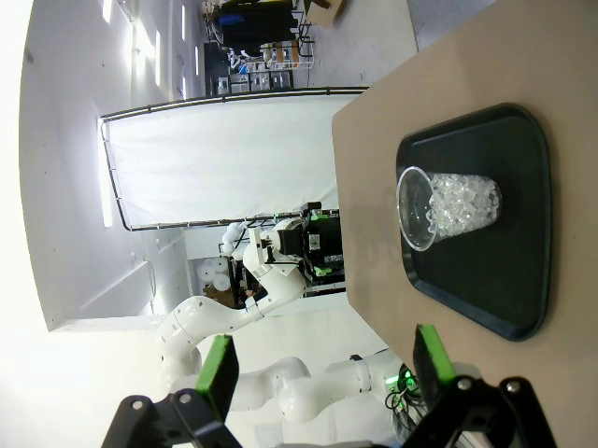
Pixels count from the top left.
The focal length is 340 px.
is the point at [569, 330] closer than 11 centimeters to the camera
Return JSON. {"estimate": false}
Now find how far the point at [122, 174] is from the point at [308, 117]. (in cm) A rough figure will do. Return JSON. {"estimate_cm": 132}
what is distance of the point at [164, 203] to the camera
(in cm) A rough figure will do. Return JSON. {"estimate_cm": 223}
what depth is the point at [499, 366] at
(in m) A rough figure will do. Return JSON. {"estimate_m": 0.40}
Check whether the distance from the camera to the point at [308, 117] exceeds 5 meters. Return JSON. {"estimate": false}
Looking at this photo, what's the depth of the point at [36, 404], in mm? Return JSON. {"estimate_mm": 1164}
